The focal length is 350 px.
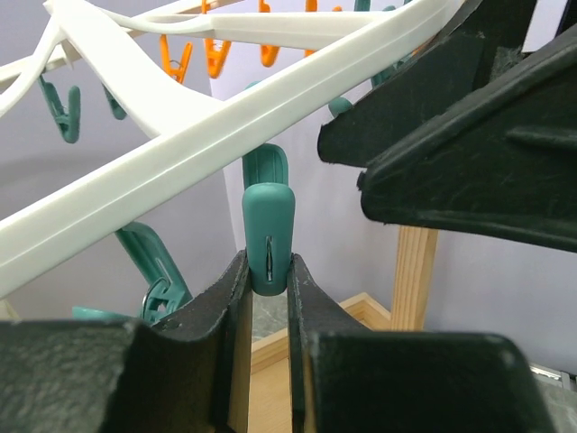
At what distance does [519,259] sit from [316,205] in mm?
320

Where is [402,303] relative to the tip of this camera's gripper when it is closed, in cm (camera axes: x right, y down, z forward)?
(15.3, 9.0, 30.1)

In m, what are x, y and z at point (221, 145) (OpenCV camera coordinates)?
(-0.019, -0.021, 0.103)

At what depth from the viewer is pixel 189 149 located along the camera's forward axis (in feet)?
0.323

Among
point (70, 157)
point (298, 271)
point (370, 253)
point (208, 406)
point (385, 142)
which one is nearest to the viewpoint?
point (208, 406)

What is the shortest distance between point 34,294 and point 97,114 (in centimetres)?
25.5

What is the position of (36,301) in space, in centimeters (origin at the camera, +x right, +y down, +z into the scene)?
(-32.3, 10.7, 45.0)

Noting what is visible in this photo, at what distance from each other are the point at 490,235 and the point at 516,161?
0.018 metres

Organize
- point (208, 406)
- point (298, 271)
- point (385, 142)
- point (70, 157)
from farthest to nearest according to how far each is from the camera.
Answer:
point (70, 157), point (385, 142), point (298, 271), point (208, 406)

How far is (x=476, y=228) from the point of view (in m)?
0.083

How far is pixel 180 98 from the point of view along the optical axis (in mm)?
118

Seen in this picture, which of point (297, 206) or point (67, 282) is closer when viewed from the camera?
point (67, 282)

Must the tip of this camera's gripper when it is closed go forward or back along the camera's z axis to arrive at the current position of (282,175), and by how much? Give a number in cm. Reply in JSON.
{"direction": "back", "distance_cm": 3.4}

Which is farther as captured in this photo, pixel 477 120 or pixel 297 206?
pixel 297 206

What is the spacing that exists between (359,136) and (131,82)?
89 millimetres

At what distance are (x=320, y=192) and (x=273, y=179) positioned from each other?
50.5cm

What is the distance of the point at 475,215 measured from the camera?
83 millimetres

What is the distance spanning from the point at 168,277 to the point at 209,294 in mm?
31

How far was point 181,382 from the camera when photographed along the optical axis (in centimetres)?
5.1

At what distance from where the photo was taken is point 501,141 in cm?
7.8

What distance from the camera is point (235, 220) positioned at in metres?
0.769

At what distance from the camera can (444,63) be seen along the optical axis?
5.20 inches

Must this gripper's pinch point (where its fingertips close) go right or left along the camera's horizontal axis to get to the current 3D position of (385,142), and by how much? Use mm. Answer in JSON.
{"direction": "right", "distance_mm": 45}

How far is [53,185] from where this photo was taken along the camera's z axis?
0.462 meters

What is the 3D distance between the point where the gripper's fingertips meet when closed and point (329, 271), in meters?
0.544

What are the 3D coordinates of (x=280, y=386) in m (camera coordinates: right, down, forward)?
(-0.009, 0.243, 0.510)

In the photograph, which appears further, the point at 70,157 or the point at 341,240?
the point at 341,240
